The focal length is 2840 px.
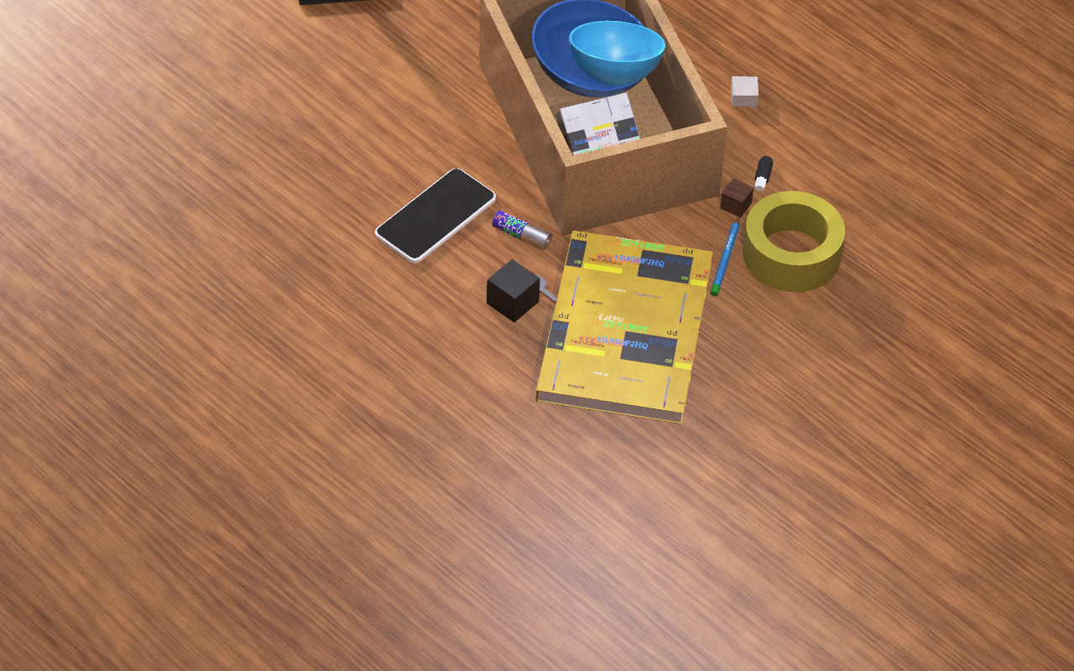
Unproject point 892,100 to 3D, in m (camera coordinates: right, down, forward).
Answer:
(0.438, -0.290, 3.499)

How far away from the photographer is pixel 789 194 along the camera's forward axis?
3330 mm

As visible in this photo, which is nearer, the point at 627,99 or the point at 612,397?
the point at 612,397

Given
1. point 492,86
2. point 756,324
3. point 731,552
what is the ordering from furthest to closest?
point 492,86 → point 756,324 → point 731,552

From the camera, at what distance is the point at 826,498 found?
311.1cm

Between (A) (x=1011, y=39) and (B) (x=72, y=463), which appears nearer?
(B) (x=72, y=463)

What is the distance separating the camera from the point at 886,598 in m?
3.030

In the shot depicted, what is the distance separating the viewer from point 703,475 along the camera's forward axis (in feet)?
10.257

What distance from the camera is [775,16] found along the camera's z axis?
11.767 feet

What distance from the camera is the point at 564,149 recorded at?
326.8cm

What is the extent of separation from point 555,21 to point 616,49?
0.086 metres

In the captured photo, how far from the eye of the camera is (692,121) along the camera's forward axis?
3.371 m

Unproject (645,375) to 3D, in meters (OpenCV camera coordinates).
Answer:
(0.122, 0.045, 3.187)

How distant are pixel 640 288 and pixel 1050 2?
0.737m

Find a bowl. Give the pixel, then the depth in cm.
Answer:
[616,51], 341.3 cm

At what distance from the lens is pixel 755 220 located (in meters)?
3.303

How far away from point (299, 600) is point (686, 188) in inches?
28.19

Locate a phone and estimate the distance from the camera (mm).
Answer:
[435,215], 3348 mm

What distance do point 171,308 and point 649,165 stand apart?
1.889 ft
